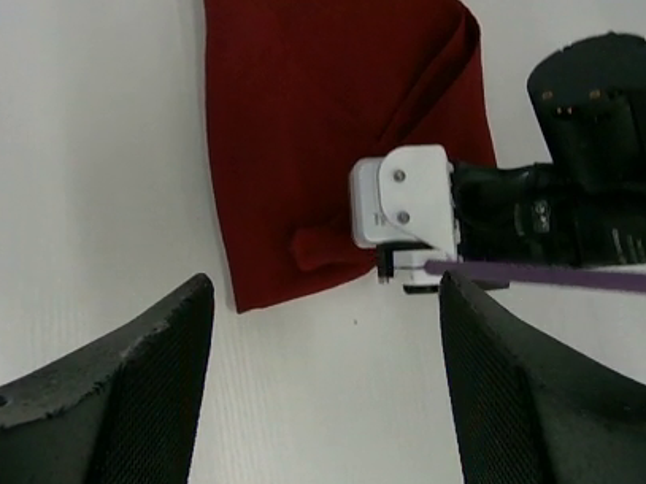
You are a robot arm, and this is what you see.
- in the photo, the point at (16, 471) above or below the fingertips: below
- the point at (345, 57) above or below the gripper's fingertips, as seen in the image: above
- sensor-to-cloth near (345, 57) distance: 474 millimetres
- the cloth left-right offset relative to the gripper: 15 millimetres to the right
